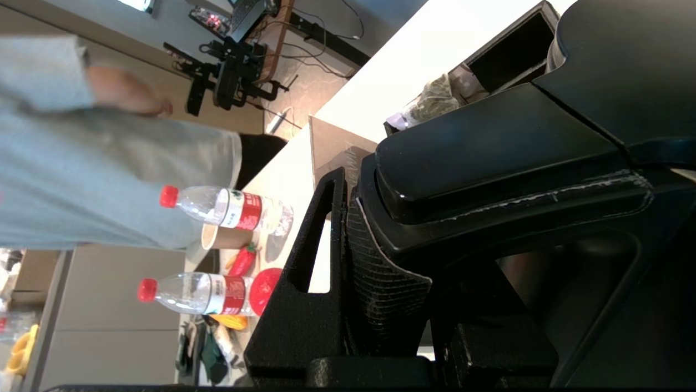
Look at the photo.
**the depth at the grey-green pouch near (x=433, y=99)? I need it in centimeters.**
29.0 centimeters

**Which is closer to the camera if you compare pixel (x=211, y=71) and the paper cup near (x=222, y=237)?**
The paper cup near (x=222, y=237)

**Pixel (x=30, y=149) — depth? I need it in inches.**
27.7 inches

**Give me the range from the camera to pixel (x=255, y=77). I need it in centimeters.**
113.5 centimeters

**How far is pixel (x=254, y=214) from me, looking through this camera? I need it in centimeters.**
59.7 centimeters

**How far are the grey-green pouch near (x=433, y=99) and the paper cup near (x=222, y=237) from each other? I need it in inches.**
20.6 inches

